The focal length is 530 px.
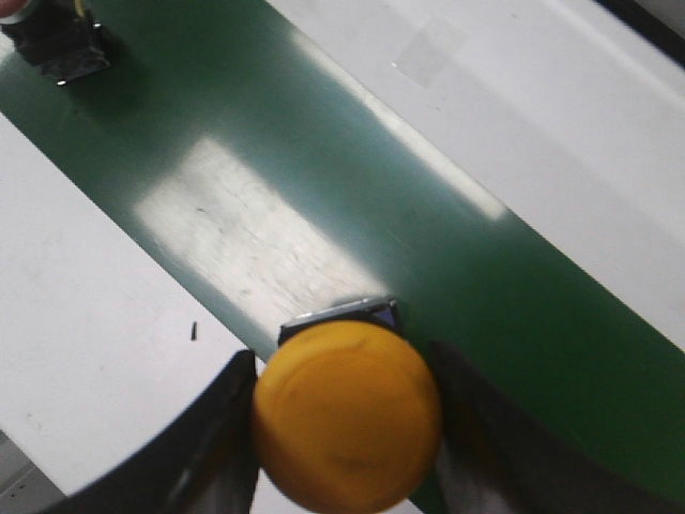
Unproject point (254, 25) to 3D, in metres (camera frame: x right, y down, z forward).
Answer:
(-0.049, -0.125, 0.303)

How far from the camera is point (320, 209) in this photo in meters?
0.286

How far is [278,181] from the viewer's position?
0.290 meters

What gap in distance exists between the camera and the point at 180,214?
0.292 metres

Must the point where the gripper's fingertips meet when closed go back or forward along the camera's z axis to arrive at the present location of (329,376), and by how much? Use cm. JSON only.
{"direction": "back", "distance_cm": 2.3}

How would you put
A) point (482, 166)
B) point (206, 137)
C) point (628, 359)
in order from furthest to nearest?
1. point (482, 166)
2. point (206, 137)
3. point (628, 359)

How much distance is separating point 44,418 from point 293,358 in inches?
13.07

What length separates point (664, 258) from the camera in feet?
1.113

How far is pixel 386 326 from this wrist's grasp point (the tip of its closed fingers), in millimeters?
86

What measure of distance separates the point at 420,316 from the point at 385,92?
0.554 feet

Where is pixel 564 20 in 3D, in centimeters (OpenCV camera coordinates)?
(15.4, -15.3, 36.4)

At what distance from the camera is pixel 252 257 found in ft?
0.937

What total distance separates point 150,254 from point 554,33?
0.301 m

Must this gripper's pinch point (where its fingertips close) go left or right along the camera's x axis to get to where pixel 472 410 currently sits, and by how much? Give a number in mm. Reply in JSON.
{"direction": "right", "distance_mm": 18}

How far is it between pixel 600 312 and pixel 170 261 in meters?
0.226

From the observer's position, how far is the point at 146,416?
13.74 inches

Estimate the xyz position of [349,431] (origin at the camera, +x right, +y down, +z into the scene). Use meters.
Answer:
(0.002, 0.032, 0.092)

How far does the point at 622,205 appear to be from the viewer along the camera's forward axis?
34.6cm

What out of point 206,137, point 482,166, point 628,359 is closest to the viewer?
point 628,359

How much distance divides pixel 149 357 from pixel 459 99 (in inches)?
10.75

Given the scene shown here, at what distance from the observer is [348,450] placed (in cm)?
9.1

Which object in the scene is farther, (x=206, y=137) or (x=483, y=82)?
(x=483, y=82)

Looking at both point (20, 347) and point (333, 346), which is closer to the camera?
point (333, 346)

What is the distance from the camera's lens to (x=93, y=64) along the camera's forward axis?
0.303 metres

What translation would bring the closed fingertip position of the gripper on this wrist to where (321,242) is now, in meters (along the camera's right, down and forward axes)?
(-0.012, -0.033, 0.167)

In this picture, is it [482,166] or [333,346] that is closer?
[333,346]

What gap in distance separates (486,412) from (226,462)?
4.1 cm
